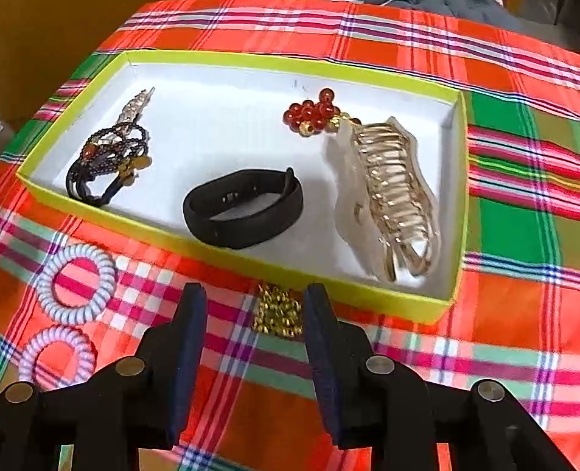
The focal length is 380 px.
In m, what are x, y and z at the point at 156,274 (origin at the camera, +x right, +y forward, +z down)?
(-0.075, 0.203, 0.023)

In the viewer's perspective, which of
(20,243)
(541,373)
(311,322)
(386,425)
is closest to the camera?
(386,425)

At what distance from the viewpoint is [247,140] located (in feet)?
0.811

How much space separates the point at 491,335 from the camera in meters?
0.173

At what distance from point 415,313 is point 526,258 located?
0.286 ft

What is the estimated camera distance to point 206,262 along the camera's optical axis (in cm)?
20.0

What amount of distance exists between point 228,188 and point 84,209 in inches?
3.40

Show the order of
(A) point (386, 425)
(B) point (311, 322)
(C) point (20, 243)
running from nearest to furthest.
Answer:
(A) point (386, 425)
(B) point (311, 322)
(C) point (20, 243)

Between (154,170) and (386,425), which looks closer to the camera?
(386,425)

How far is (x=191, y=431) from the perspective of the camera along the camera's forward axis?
16.0cm

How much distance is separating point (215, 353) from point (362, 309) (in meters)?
0.077

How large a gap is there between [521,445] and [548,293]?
16.0cm

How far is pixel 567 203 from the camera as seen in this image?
20.8 cm

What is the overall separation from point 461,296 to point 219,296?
13.0 centimetres

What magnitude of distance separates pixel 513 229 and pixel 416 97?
0.360ft

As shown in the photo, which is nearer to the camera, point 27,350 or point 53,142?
point 27,350

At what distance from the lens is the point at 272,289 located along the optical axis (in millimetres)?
194

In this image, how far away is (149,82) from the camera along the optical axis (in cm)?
29.1

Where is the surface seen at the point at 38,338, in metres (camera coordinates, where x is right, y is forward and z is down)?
(-0.145, 0.178, 0.065)

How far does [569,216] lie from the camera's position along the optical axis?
0.202 meters

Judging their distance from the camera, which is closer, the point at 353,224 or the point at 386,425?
the point at 386,425

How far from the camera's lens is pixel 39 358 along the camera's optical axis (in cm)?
17.7

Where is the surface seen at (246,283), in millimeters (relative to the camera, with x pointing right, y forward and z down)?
(-23, 197, 26)
